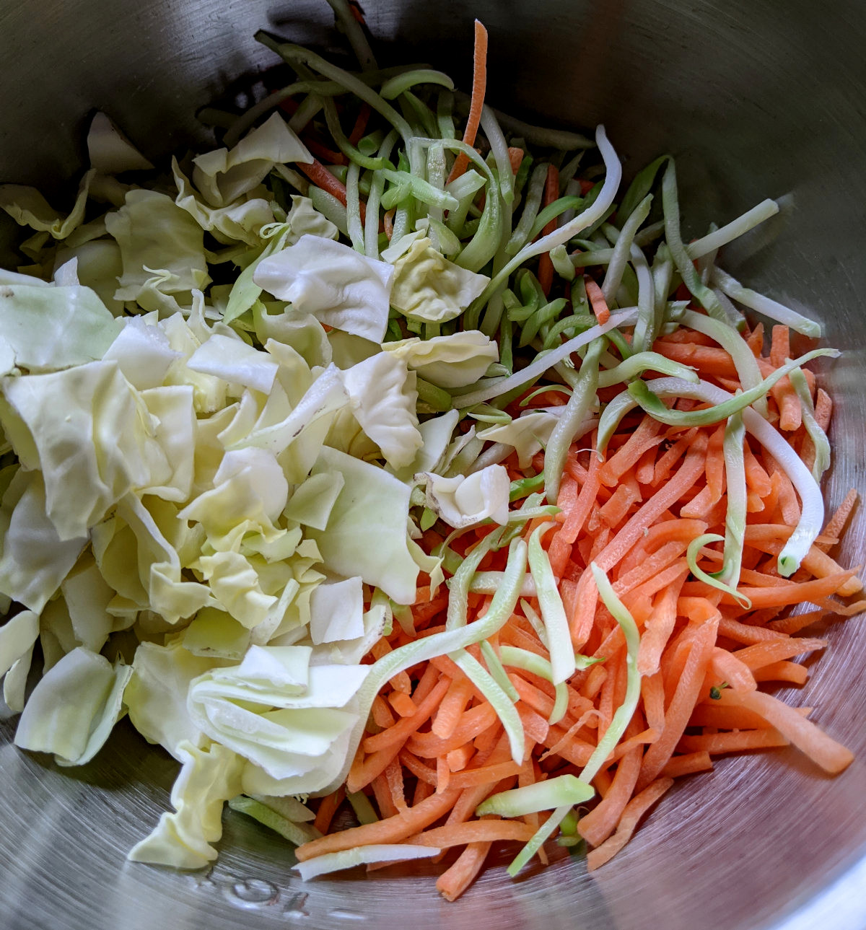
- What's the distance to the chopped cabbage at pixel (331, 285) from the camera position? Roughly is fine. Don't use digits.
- Ten inches
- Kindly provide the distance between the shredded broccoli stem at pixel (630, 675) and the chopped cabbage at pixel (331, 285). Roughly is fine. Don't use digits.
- Five inches
